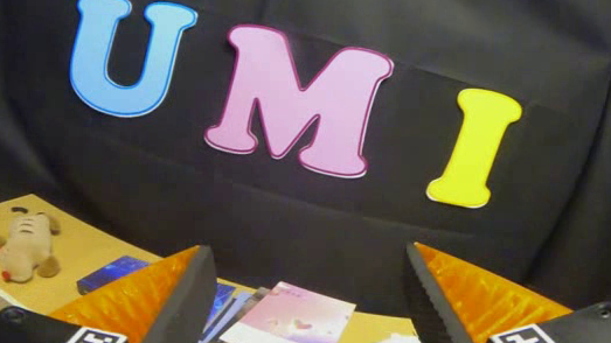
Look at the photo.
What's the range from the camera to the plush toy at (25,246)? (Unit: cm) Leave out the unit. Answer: 59.2
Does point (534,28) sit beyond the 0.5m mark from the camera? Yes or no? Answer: yes
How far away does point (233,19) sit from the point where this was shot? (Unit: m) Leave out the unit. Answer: 0.752
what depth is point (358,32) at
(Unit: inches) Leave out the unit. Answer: 28.8
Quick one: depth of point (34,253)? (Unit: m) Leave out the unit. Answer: 0.600
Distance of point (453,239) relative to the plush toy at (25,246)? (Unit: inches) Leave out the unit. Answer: 35.5
